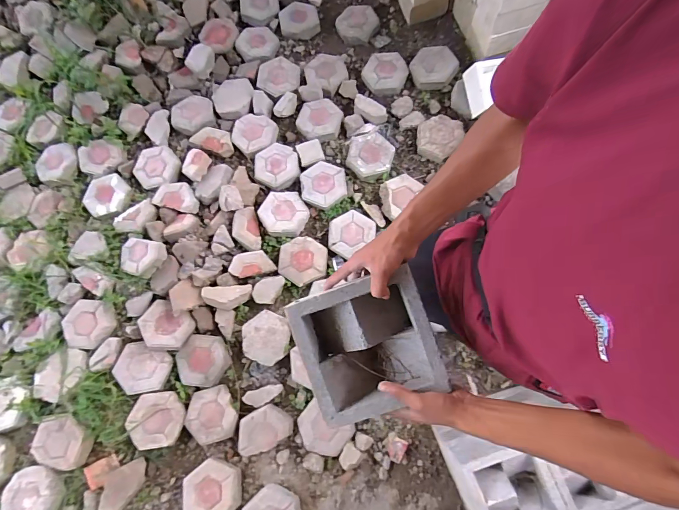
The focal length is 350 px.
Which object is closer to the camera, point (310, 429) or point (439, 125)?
point (310, 429)

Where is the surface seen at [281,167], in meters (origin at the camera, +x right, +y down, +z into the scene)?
(-0.263, -0.395, 1.580)

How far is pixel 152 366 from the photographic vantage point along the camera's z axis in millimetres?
1414

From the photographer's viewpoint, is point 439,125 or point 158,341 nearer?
point 158,341

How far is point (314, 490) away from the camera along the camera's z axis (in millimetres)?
1319

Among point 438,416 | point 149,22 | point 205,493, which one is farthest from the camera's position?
point 149,22

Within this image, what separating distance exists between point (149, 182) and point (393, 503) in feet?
5.509

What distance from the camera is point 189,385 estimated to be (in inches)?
56.01

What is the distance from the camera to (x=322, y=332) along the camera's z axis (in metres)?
0.577

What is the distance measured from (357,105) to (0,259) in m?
1.714

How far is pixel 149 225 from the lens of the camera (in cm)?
154.6

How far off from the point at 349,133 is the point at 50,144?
1428mm

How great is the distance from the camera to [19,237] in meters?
1.563

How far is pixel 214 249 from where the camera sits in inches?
59.07

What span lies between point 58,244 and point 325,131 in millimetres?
1273

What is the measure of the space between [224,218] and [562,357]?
57.00 inches

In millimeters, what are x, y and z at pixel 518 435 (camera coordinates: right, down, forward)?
(229, 232, 451)

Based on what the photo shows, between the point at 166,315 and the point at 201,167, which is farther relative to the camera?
the point at 201,167

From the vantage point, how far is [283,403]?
4.620 feet

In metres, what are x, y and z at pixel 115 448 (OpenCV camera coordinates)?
(-0.853, 0.735, 1.339)

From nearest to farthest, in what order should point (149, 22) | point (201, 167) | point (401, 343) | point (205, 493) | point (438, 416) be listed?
point (438, 416) → point (401, 343) → point (205, 493) → point (201, 167) → point (149, 22)

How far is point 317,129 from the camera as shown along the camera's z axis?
5.322 feet

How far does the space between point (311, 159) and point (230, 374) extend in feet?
3.252
